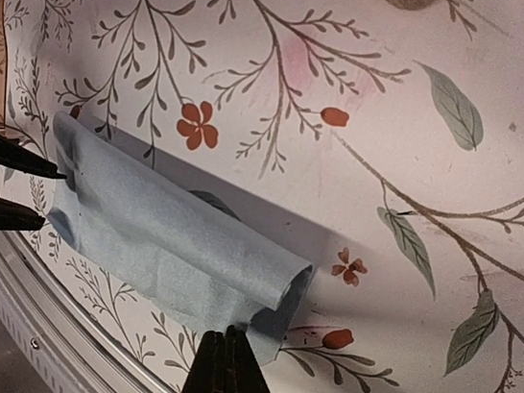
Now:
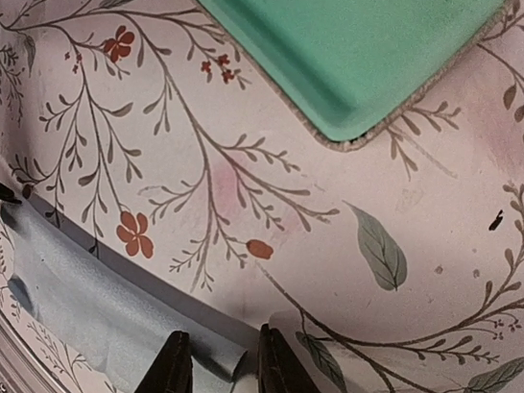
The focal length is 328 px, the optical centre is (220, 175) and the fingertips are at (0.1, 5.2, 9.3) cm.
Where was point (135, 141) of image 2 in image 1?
[199, 33]
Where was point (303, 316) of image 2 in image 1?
[384, 187]
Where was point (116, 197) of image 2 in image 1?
[177, 91]
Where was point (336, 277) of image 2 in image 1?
[415, 138]
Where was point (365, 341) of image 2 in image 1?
[450, 212]
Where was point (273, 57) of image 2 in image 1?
out of view
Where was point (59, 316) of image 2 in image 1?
[103, 242]
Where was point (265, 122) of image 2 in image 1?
out of view
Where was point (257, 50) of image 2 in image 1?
out of view
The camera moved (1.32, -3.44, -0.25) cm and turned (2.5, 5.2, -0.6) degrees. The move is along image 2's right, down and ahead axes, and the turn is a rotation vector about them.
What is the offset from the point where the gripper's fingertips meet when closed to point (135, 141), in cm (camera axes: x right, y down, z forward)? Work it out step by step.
In image 1: (199, 33)
Lens distortion: too large to triangulate
Depth ~ 11.5 cm
Right of the camera = (x - centre x) * depth / focal length = (135 - 220) * 11.5 / 328 = -3.0 cm
Down from the camera = (y - centre y) * depth / focal length = (141 - 175) * 11.5 / 328 = -1.2 cm
From the fingertips = (right, down, depth) - fingertips = (-3.0, -1.2, 11.5) - (0.1, 5.2, 9.3) = (-3.1, -6.4, 2.2) cm
Is that point where the fingertips would close? no
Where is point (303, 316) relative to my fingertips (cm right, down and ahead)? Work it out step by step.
In image 1: (384, 187)
Lens distortion: too large to triangulate
Depth ~ 8.9 cm
Right of the camera ~ 2.5 cm
Down from the camera ~ 4.2 cm
From the fingertips = (right, down, depth) - fingertips = (2.5, 4.2, 8.9) - (0.1, 5.2, 9.3) = (2.4, -1.0, -0.4) cm
Is that point where the fingertips would close? maybe
